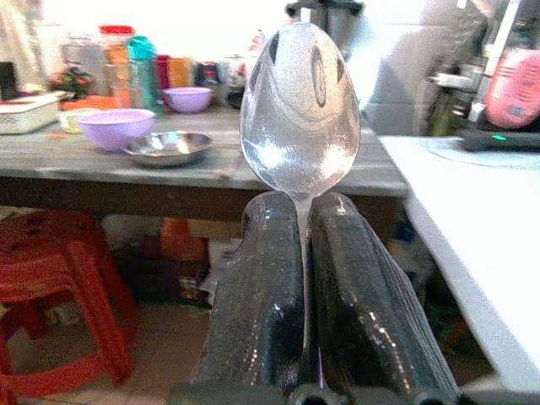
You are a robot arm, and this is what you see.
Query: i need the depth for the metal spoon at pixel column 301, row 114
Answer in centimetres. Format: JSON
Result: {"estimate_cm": 11.4}
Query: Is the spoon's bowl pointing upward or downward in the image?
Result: Pointing upward.
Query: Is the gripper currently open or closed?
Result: Closed around an object.
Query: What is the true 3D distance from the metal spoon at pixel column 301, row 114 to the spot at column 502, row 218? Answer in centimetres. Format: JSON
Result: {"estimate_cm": 38.4}
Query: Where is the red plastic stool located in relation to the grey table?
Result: The red plastic stool is on the floor, at the left side beneath the edge of the grey table.
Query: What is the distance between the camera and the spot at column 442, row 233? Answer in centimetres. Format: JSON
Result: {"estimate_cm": 37.6}
